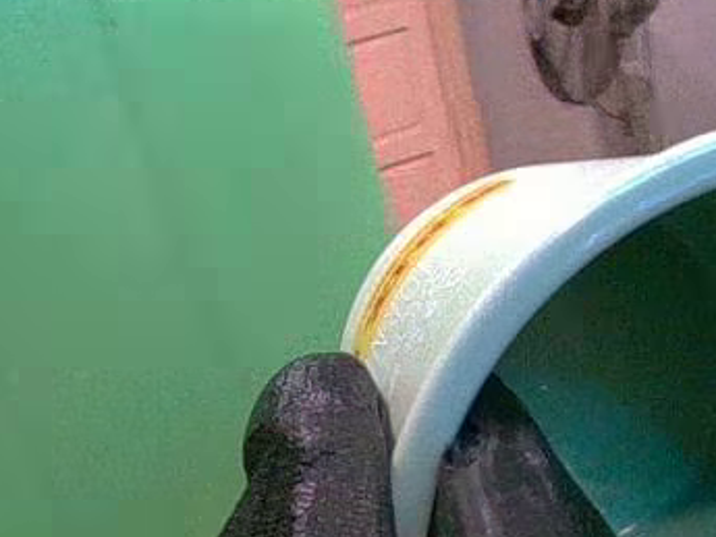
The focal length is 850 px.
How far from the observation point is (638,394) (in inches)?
5.70

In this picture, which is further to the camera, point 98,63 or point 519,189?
point 98,63

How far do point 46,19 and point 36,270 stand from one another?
0.299 feet

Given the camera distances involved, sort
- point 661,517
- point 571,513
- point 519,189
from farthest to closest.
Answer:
1. point 661,517
2. point 519,189
3. point 571,513

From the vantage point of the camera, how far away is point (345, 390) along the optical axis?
0.077 m

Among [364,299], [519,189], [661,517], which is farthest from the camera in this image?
[661,517]

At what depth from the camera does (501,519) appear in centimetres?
6.2

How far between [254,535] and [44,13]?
0.285 meters

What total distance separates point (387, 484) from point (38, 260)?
0.277m

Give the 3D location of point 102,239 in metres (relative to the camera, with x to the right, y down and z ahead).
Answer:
(-0.099, -0.011, 0.323)

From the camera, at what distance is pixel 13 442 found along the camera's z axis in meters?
0.321

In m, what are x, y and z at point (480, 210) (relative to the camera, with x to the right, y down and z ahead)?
(0.014, -0.006, 0.098)

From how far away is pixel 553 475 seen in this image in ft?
0.217

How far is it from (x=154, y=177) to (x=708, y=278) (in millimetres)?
236

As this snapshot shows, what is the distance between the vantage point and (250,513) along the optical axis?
6.5 cm

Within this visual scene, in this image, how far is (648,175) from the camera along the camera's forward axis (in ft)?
0.224

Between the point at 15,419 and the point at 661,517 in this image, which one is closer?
the point at 661,517

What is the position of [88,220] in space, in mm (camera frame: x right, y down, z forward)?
(-103, -18, 320)

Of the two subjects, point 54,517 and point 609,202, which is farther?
point 54,517

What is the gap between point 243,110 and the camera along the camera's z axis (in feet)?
1.101

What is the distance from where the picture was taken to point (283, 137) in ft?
1.125
